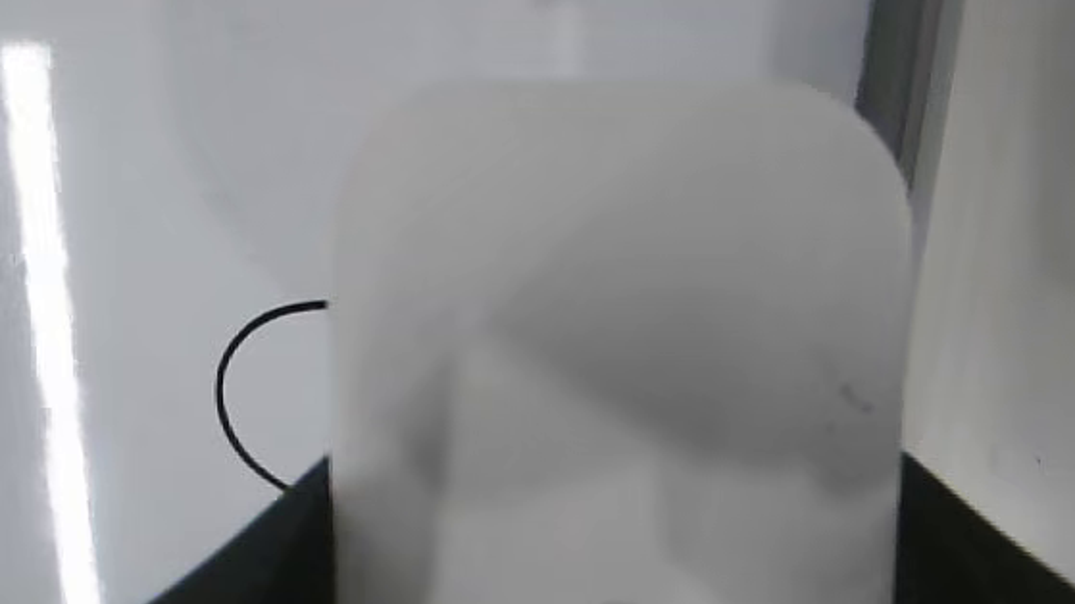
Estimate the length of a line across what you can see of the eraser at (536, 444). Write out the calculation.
Real size ≈ 6.0 cm
Edge pixels: (333, 444), (898, 446)
Size in the image = √((898 - 333)² + (446 - 444)²) = 565 px
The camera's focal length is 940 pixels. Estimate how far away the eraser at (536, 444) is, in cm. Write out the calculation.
Depth = focal length × real size / size in the image = 940 × 6.0 / 565 = 10.0 cm
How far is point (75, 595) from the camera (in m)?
0.256
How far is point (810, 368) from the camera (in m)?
0.098
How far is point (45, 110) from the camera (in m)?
0.211
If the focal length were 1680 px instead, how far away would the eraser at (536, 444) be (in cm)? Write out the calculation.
Depth = focal length × real size / size in the image = 1680 × 6.0 / 565 = 17.8 cm
